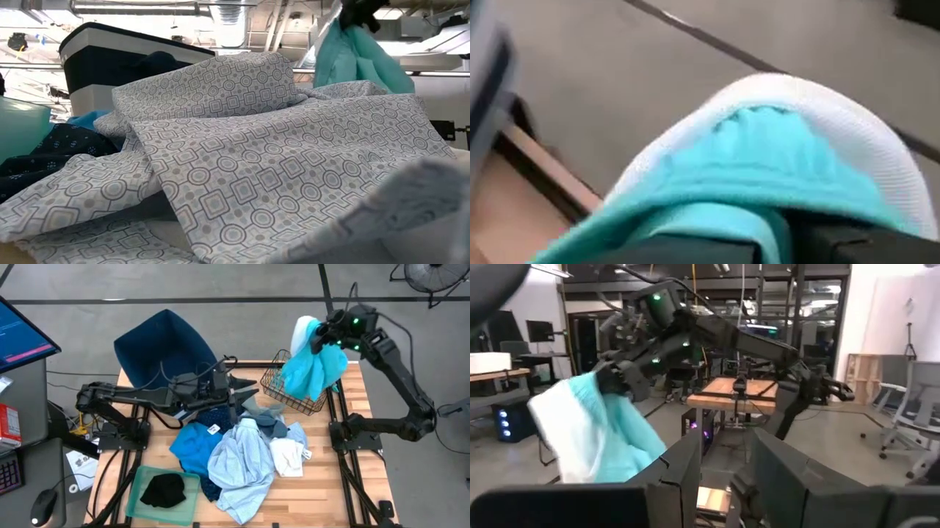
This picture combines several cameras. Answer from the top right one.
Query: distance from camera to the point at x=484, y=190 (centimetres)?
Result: Close to 59.9 cm.
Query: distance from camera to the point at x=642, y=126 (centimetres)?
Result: Close to 189.6 cm.
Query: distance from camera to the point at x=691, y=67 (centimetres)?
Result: Close to 218.5 cm.
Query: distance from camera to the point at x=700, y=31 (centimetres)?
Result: Close to 240.4 cm.
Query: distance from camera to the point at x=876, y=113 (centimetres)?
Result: Close to 193.5 cm.
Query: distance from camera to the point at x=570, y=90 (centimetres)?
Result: Close to 204.8 cm.
